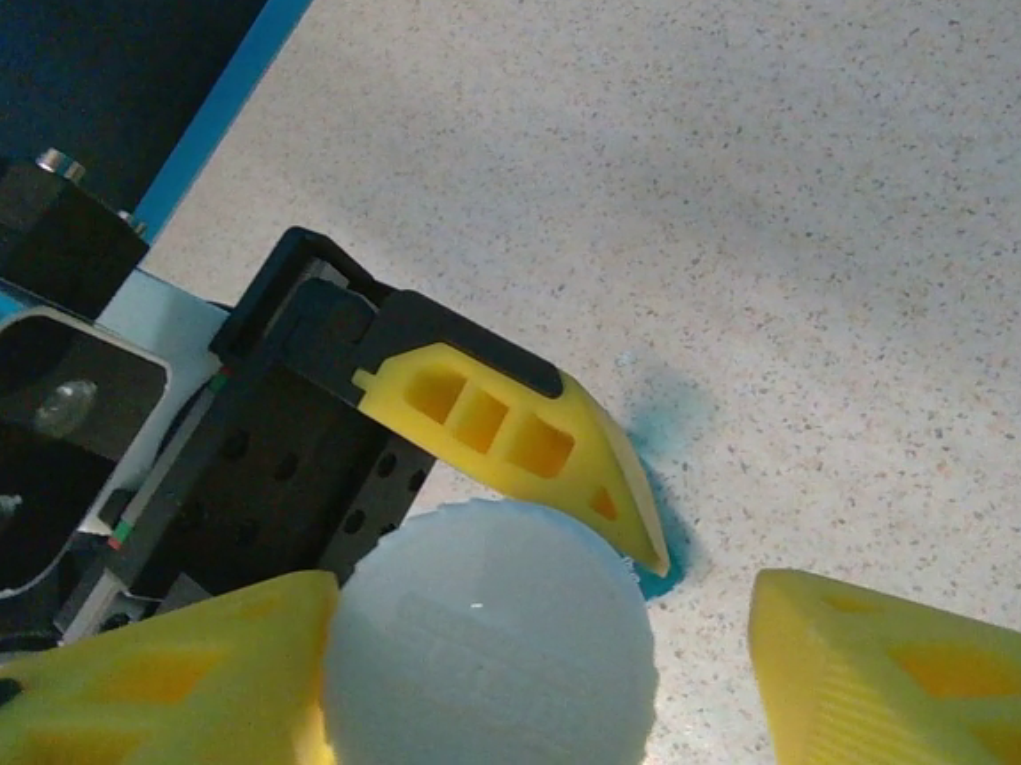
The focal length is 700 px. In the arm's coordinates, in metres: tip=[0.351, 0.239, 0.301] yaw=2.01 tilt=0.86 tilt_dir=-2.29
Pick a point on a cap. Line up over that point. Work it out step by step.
Cap: pixel (489, 641)
Going straight down, the gripper lands at: (545, 604)
Error right in the image ≈ -0.001 m
Error up in the image ≈ -0.004 m
Image right, in the arm's axes = (cos(yaw), sin(yaw)) = (cos(2.01), sin(2.01)) = (-0.425, 0.905)
Image up, in the arm's axes = (-sin(yaw), cos(yaw)) = (-0.905, -0.425)
Move = error right × image right + error up × image up = -0.001 × (-0.425, 0.905) + (-0.004) × (-0.905, -0.425) = (0.004, 0.001) m
New position = tip + move = (0.351, 0.239) + (0.004, 0.001) = (0.355, 0.240) m
Length of the move = √(0.004² + 0.001²) = 0.004 m
Lined up before the move (within 0.02 m)? 0.004 < 0.02, so yes
